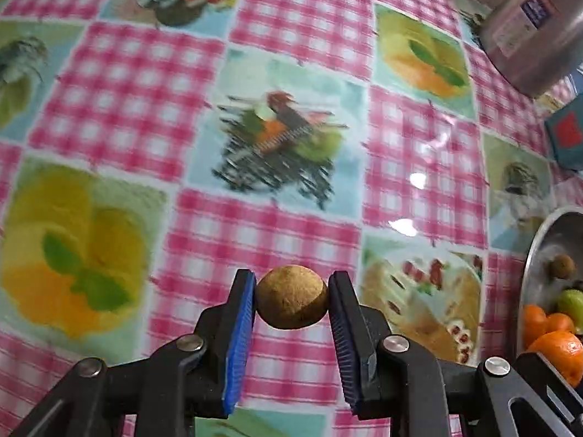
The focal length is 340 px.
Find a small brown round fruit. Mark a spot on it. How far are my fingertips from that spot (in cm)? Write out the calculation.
Where the fingertips would meet: at (287, 277), depth ≈ 13.1 cm
Small brown round fruit: at (289, 296), depth ≈ 10.0 cm
Forward = object depth - fingertip depth = 10.0 - 13.1 = -3.1 cm
Right of the fingertips ≈ 0.1 cm
Down from the fingertips ≈ -0.2 cm
Total distance = √(forward² + right² + down²) = √((-3.1)² + 0.1² + (-0.2)²) = 3.1 cm
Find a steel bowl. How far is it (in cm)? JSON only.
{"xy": [568, 230], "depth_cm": 26.6}
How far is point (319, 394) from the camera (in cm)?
18.4
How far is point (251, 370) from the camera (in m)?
0.181
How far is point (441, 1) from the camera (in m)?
0.356
